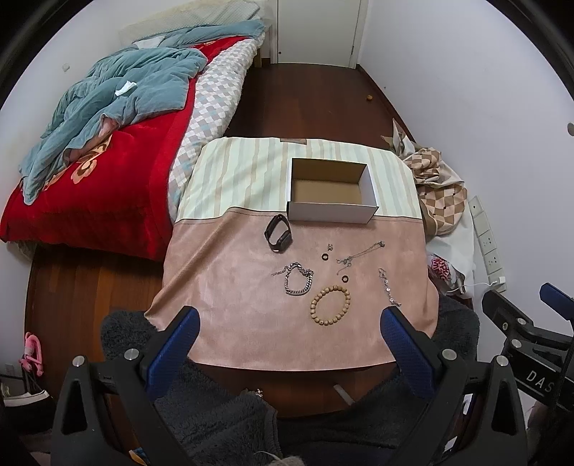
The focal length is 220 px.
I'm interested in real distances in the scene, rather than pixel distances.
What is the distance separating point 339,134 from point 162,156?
3.694 ft

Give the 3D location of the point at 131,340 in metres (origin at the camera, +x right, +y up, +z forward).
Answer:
(-0.278, -0.173, 0.287)

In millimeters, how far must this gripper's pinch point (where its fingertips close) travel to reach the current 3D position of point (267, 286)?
284

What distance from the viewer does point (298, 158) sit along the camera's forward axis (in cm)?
45.2

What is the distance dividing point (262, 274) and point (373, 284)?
0.222 meters

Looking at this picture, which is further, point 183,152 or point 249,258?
point 183,152

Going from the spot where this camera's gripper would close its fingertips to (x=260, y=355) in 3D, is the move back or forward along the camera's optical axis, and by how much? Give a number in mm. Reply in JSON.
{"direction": "forward", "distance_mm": 225}

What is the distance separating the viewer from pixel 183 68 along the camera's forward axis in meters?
0.597

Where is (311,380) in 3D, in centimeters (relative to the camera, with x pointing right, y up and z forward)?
(8.5, -51.7, 71.2)

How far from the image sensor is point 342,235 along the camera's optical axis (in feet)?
1.496

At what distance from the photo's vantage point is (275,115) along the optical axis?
4.323ft

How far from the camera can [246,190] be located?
1.554 feet

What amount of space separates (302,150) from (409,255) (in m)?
0.376

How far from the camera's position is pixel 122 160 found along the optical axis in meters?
0.466

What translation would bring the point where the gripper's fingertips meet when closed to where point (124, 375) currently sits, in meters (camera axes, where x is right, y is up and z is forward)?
(-0.059, -0.012, -0.079)

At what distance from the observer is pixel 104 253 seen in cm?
87.2

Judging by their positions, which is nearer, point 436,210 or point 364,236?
point 364,236

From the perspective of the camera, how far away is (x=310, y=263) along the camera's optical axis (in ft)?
1.408

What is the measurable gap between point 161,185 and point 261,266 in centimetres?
31.5

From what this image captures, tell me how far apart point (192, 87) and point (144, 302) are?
0.924m

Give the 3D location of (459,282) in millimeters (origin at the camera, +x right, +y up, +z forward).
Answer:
(686, -157, 682)

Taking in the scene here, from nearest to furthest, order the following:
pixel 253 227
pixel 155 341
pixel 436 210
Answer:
pixel 155 341 < pixel 253 227 < pixel 436 210

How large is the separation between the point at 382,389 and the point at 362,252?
28.3cm

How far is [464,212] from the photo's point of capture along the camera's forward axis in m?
0.761

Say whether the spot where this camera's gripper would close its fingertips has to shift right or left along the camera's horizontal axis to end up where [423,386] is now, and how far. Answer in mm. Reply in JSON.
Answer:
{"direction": "right", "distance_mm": 54}

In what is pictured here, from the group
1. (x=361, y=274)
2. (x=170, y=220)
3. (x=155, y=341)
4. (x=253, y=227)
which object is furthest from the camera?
(x=170, y=220)

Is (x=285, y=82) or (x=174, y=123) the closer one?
(x=174, y=123)
